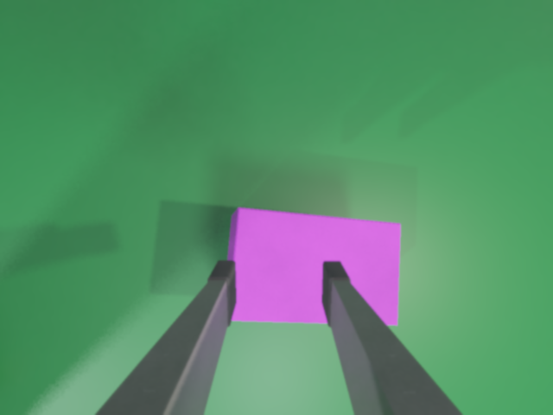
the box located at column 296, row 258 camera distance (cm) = 18.0
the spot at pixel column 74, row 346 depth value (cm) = 21.7
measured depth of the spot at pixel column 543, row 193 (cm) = 31.2
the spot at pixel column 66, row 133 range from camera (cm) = 22.9
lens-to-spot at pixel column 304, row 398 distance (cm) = 24.5
